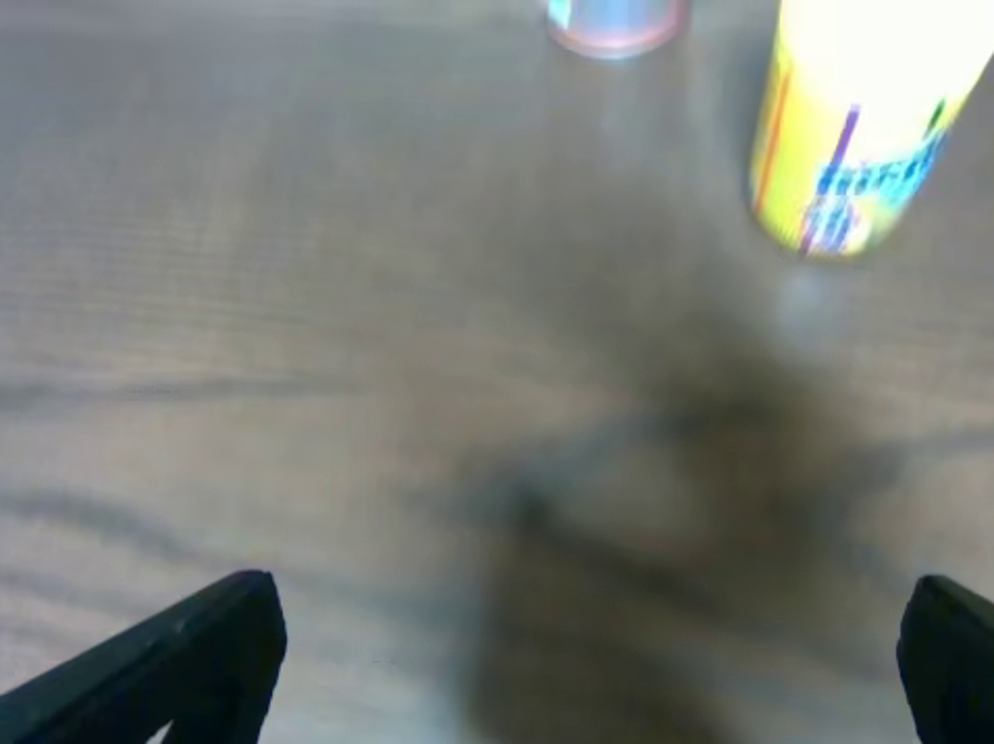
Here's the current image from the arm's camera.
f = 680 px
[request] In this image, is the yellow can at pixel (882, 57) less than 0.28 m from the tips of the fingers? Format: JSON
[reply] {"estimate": true}
